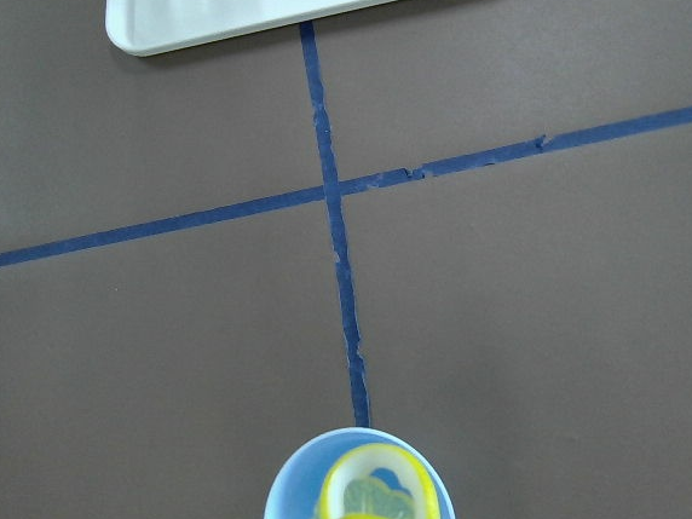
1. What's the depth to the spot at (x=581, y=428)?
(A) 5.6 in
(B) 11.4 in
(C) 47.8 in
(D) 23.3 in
B
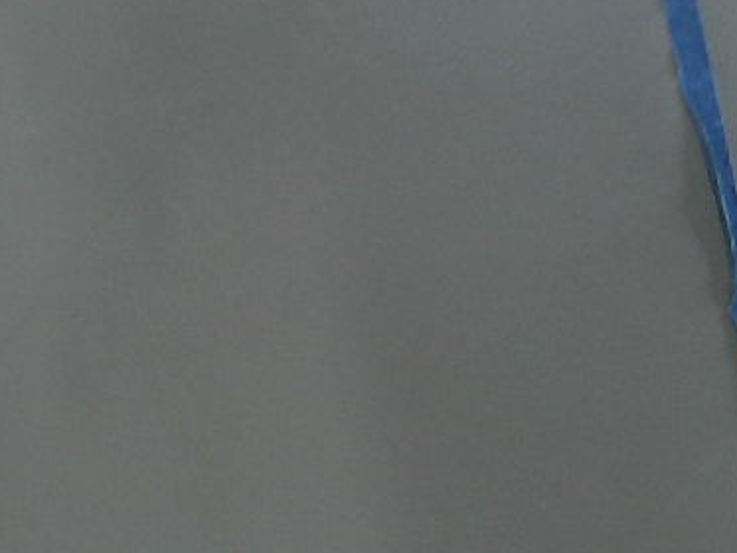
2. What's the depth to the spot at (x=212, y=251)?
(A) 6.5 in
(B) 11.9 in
B
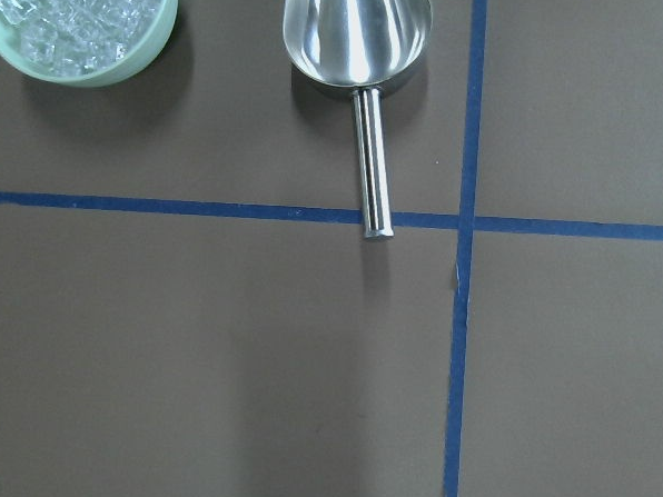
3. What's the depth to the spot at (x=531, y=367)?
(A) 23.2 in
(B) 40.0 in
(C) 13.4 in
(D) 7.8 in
C
